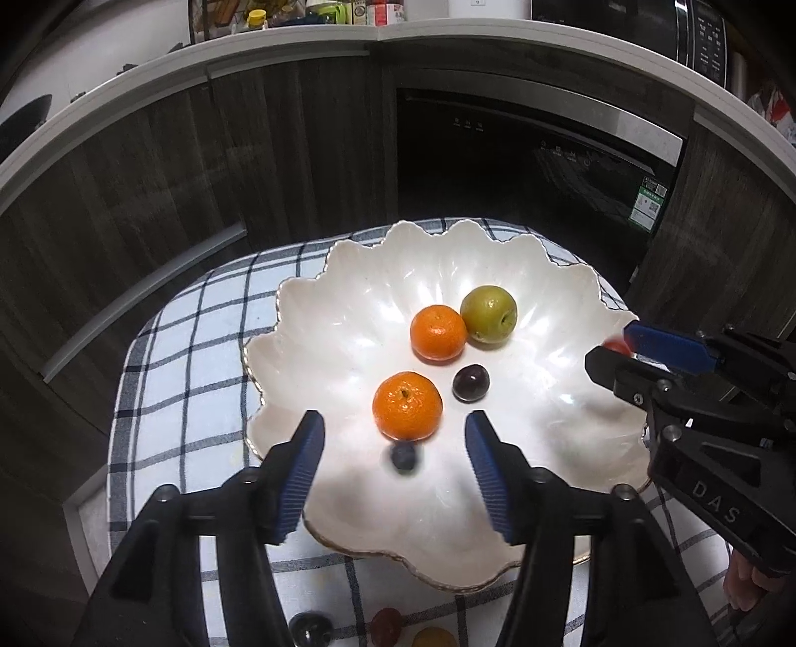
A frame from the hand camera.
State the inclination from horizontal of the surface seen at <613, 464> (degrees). ~65 degrees
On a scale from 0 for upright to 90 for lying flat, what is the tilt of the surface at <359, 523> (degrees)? ~32 degrees
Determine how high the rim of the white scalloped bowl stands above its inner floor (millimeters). ~58 millimetres
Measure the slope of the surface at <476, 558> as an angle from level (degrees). ~64 degrees
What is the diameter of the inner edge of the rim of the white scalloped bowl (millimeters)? ~265 millimetres
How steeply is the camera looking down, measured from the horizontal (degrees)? ~47 degrees
